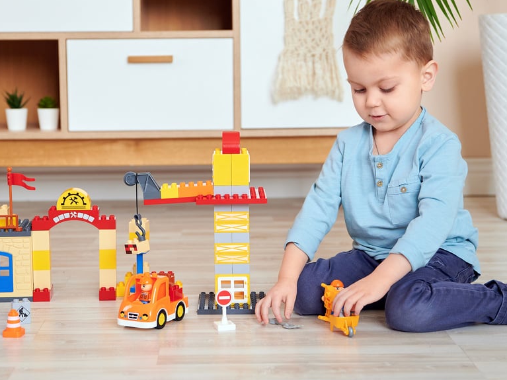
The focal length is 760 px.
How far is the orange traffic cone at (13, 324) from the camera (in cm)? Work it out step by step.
Edge pixels: (13, 308), (13, 338)
Physical span ≈ 4.4 cm
Span in pixels = 338 − 308 = 30 px
Depth = focal length × physical span ÷ span in pixels = 760 × 4.4 ÷ 30 = 111.5 cm
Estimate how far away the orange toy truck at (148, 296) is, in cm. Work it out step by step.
Edge pixels: (119, 305), (188, 305)
Physical span ≈ 10.6 cm
Span in pixels = 188 − 119 = 69 px
Depth = focal length × physical span ÷ span in pixels = 760 × 10.6 ÷ 69 = 116.8 cm
